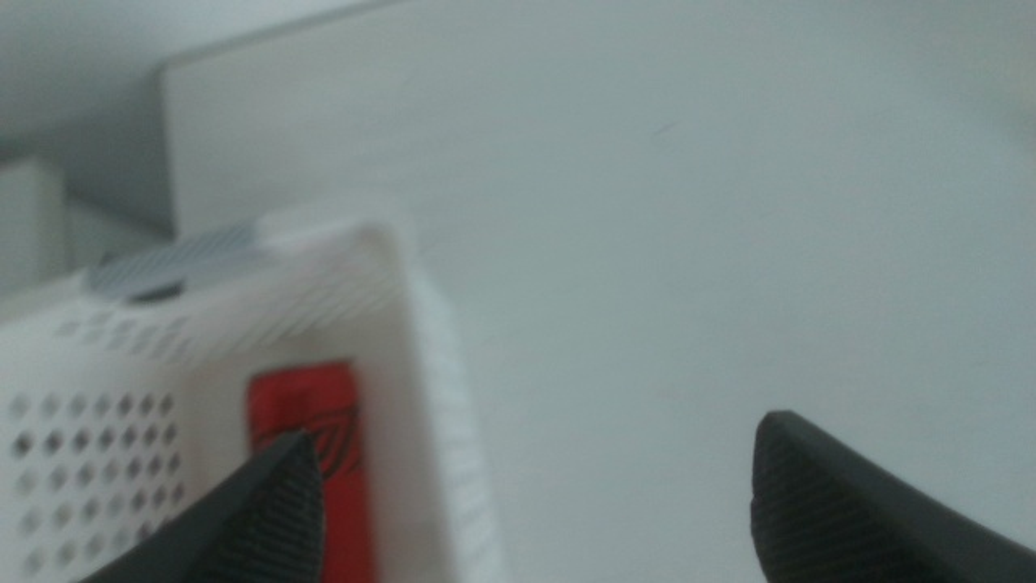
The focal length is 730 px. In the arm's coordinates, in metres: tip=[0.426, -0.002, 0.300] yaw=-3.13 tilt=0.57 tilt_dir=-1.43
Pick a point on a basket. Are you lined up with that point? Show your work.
Basket: at (127, 370)
Spot straight below the gripper: (577, 451)
Error right in the image ≈ -0.203 m
Error up in the image ≈ 0.044 m
Image right, in the arm's axes = (cos(yaw), sin(yaw)) = (cos(-3.13), sin(-3.13)) = (-1.000, -0.012)
Image up, in the arm's axes = (-sin(yaw), cos(yaw)) = (0.012, -1.000)
Move = error right × image right + error up × image up = -0.203 × (-1.000, -0.012) + 0.044 × (0.012, -1.000) = (0.204, -0.042) m
Target = tip + move = (0.426, -0.002) + (0.204, -0.042) = (0.630, -0.044) m
Distance to move = √(0.204² + (-0.042)²) = 0.208 m
Lined up (within 0.02 m)? 0.208 ≥ 0.02, so no
